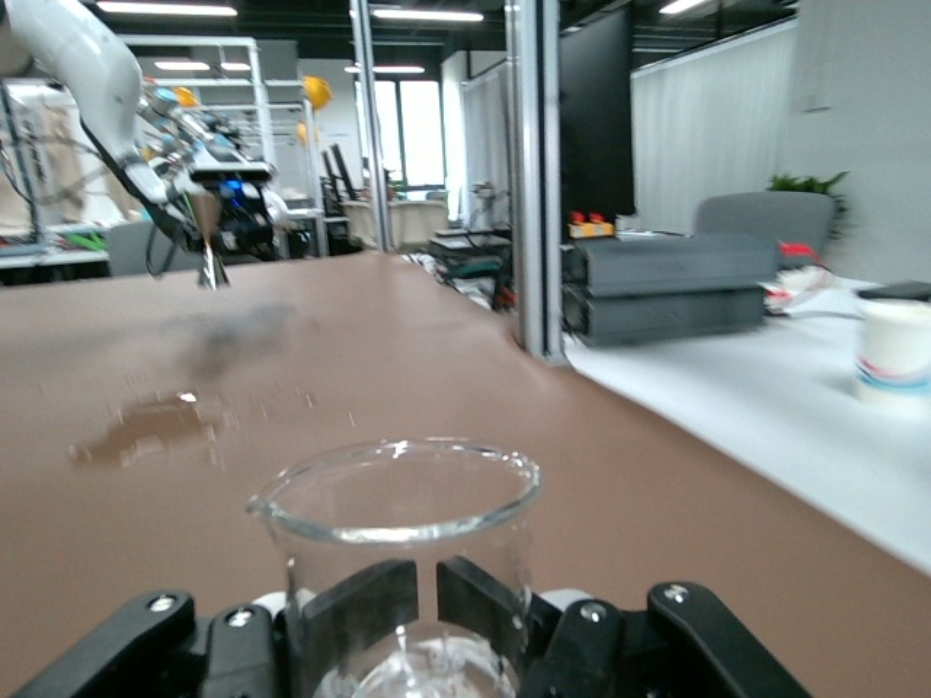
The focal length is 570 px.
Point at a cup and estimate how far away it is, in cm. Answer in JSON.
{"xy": [402, 537], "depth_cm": 9.5}
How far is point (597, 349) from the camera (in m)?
0.705
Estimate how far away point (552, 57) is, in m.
0.545
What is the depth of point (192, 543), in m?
0.345
